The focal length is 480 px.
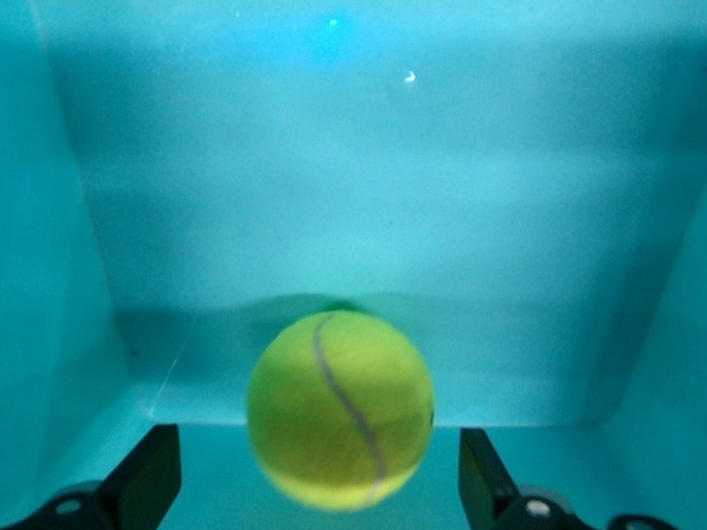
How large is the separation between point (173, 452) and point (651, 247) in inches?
7.16

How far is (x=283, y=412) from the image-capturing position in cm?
16.1

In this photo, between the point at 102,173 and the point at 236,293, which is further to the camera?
the point at 236,293

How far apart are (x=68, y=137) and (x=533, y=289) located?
17.6cm

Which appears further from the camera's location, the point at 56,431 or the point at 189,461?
the point at 189,461

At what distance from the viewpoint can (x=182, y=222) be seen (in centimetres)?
17.3

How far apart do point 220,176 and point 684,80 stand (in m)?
0.155

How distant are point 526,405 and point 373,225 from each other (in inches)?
4.48

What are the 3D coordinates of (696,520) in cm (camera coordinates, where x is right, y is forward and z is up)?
(12.2, 16.9, -9.1)

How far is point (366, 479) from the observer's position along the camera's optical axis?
0.157 meters

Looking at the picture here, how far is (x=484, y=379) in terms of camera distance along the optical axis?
0.210 m

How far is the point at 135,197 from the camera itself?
0.168 m

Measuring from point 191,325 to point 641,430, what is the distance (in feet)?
0.630

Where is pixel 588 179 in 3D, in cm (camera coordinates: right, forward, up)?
(8.2, 16.7, 3.0)

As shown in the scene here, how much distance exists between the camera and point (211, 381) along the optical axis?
0.209 metres

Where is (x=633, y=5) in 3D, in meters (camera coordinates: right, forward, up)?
(0.083, 0.141, 0.077)

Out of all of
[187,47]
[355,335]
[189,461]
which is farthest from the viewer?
[189,461]

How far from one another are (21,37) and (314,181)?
0.310ft

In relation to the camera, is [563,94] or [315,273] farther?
[315,273]

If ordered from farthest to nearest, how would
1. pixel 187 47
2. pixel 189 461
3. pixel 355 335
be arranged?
pixel 189 461, pixel 355 335, pixel 187 47

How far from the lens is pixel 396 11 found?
0.142m

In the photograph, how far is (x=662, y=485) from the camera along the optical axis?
0.607 feet

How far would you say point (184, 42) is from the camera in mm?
145
